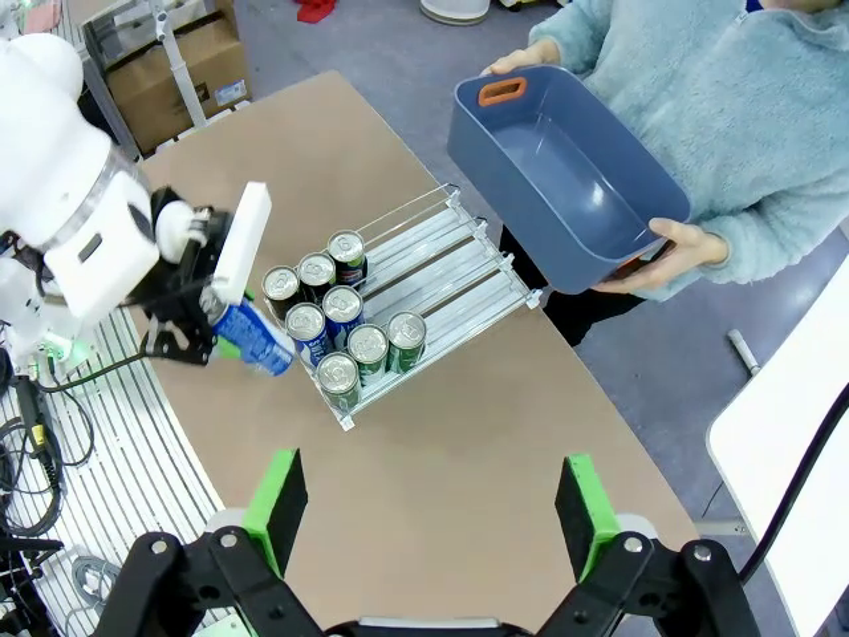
Tell me if the green can at x=405, y=331 is wider than 100 mm.
Options: Yes | No
No

